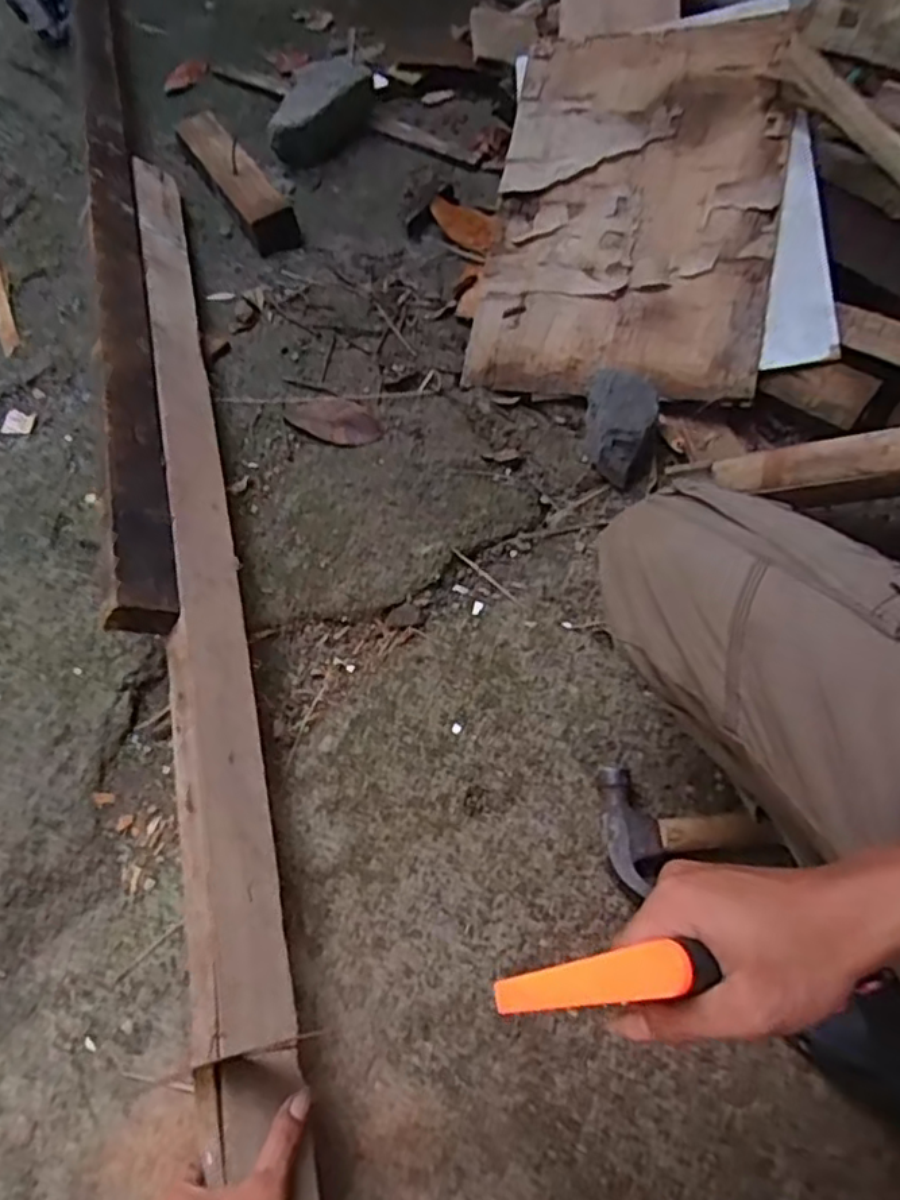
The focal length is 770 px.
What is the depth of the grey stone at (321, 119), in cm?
116.4
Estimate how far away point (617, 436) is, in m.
0.827
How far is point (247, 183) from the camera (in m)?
1.087
